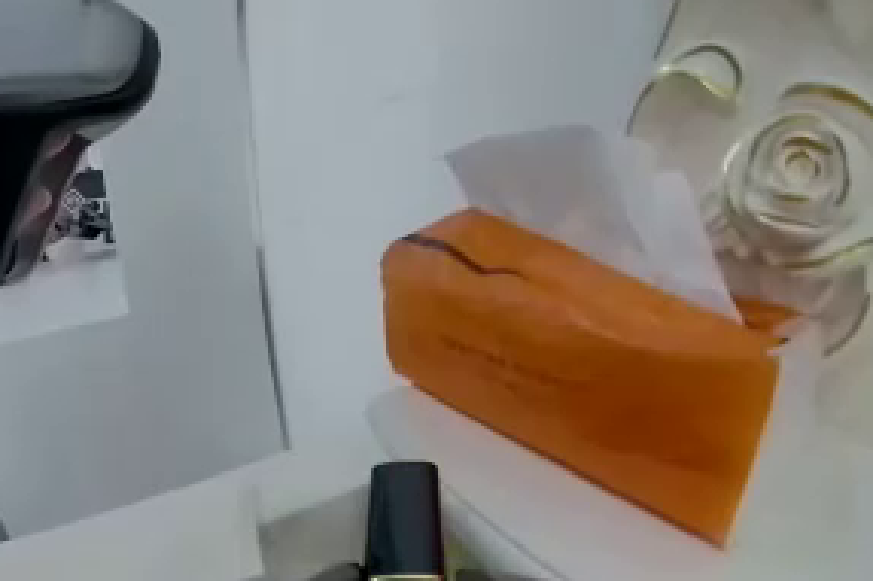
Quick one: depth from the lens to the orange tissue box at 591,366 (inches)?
5.0 inches
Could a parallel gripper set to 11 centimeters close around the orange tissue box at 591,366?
yes
